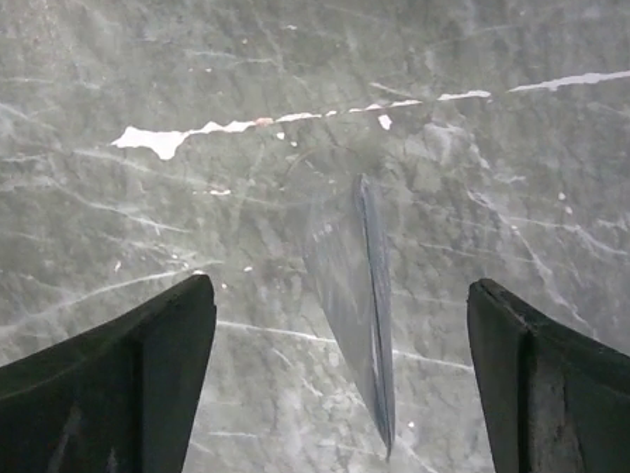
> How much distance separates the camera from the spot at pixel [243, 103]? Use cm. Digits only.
30.9
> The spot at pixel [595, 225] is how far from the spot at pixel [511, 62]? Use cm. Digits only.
11.8
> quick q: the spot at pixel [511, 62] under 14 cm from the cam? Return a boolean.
False
